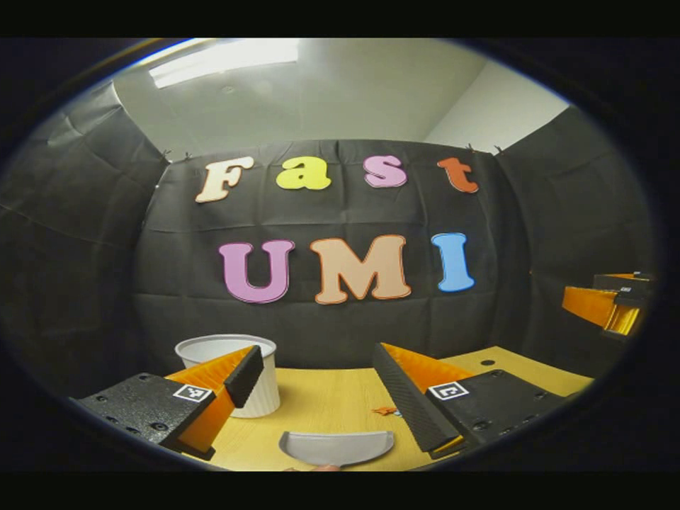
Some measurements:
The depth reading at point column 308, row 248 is 61.7 centimetres.
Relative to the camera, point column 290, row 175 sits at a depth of 65.1 centimetres.
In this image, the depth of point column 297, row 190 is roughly 64.6 centimetres.
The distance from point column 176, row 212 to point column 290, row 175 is 41.4 centimetres.
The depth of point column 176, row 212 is 60.1 centimetres.
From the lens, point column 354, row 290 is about 60.5 centimetres away.
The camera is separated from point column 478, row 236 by 67.0 centimetres.
